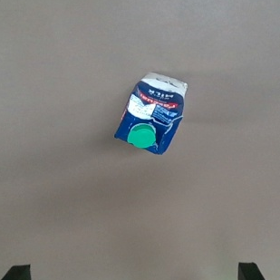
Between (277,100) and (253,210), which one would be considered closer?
(277,100)

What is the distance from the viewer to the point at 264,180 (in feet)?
2.13

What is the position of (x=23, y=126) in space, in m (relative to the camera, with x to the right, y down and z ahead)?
(-0.214, -0.025, 0.661)

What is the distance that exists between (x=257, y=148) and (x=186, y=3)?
284mm

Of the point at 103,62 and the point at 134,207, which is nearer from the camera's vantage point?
the point at 103,62

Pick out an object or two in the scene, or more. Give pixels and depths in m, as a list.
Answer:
- green cap (141, 136): 0.448 m

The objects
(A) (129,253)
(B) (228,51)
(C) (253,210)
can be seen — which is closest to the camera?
(B) (228,51)

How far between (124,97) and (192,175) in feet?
0.63

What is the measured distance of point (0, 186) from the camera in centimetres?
69.4

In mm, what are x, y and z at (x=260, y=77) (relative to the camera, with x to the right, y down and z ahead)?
(212, -110, 605)

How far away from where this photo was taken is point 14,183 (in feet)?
2.26

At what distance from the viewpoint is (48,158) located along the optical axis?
67.3 centimetres

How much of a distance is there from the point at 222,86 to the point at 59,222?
16.12 inches

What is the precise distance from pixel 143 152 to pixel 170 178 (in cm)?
7.1

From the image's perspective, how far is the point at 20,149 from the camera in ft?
2.21

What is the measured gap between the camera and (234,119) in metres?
0.63

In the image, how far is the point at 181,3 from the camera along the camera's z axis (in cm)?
58.7

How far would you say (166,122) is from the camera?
0.45m
